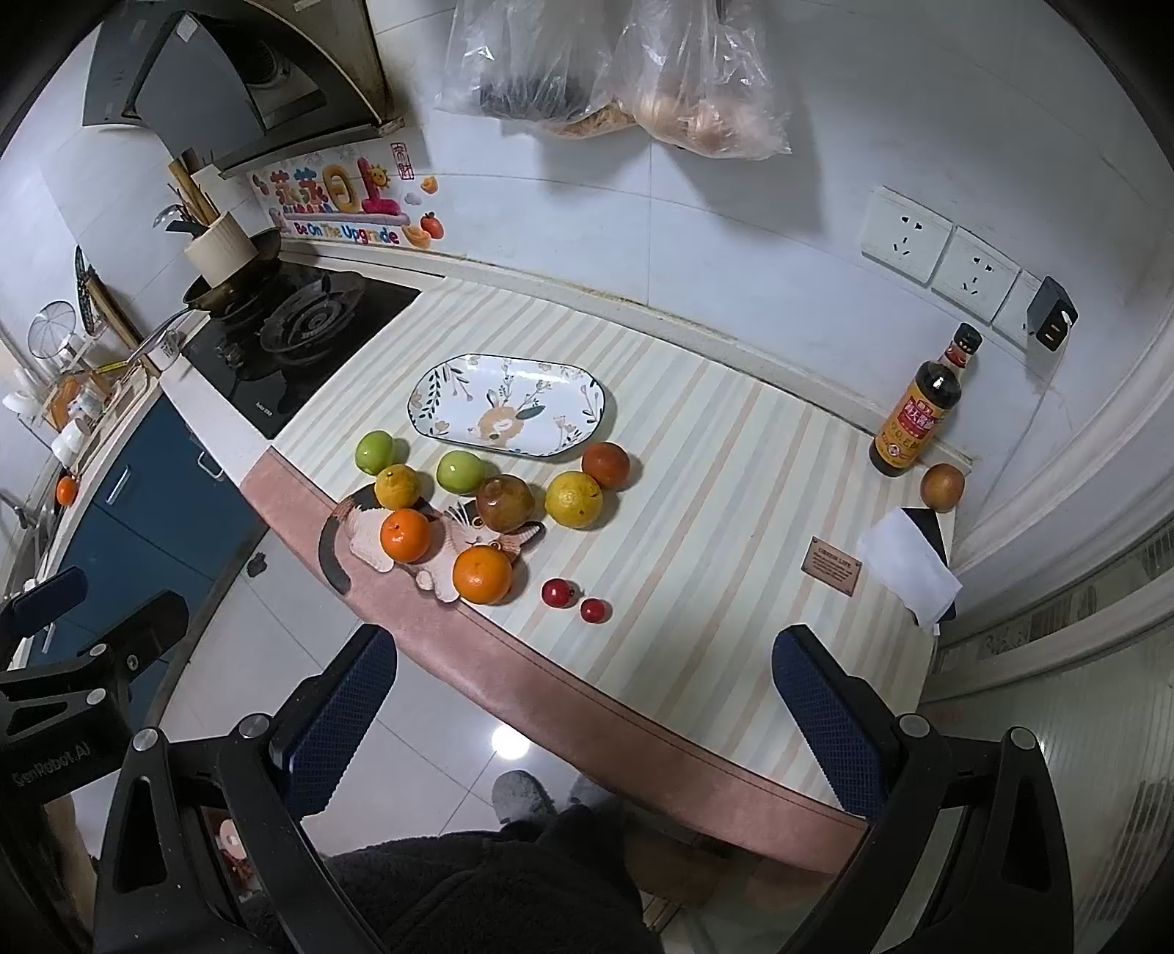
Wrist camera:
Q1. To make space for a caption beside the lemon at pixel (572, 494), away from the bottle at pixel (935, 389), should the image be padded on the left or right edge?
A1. left

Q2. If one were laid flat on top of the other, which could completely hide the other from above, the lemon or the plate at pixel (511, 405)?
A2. the plate

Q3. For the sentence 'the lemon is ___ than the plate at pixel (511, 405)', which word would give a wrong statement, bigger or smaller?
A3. bigger

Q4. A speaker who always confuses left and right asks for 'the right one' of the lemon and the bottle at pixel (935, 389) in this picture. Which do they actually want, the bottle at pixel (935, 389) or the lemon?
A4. the lemon

